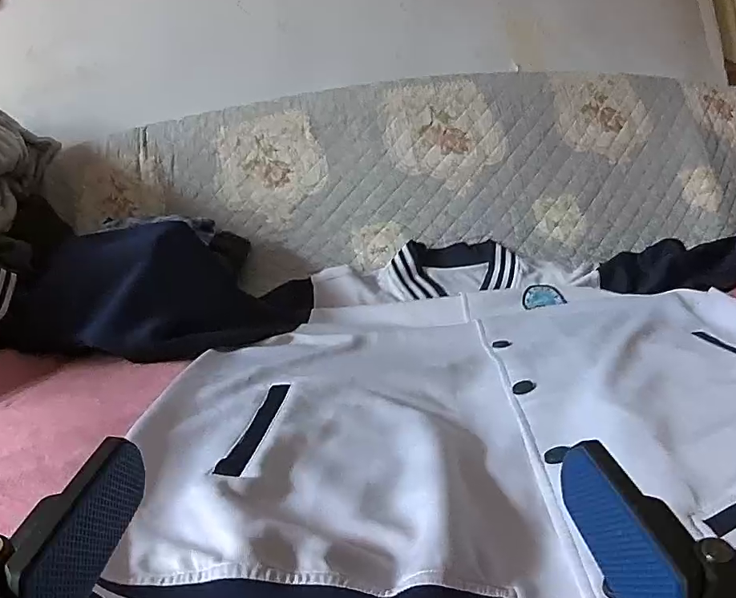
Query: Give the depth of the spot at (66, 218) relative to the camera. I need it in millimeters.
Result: 797 mm
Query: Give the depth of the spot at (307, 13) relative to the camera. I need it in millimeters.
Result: 805 mm
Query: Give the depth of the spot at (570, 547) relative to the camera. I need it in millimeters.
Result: 200 mm
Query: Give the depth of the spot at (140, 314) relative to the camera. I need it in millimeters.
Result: 513 mm
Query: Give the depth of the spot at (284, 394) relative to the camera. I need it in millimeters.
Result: 394 mm
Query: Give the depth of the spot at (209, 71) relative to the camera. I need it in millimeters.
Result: 829 mm
